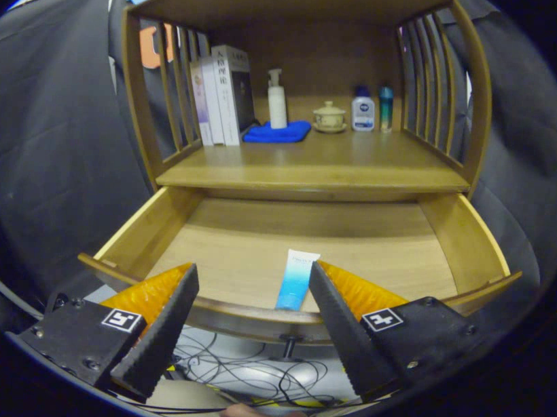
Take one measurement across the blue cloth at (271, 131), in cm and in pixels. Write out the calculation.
Actual size ~ 14.7 cm
Edges: (246, 132), (308, 131)
Apparent size = sqrt((308 - 246)**2 + (132 - 131)**2) = 62 px
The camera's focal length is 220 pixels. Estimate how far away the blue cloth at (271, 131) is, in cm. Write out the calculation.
Distance = focal length * actual size / apparent size = 220 * 14.7 / 62 = 52.2 cm
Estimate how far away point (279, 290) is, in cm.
25.9
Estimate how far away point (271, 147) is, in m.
0.452
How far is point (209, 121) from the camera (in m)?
0.483
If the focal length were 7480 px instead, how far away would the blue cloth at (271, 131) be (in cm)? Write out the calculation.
Distance = focal length * actual size / apparent size = 7480 * 14.7 / 62 = 1773.5 cm
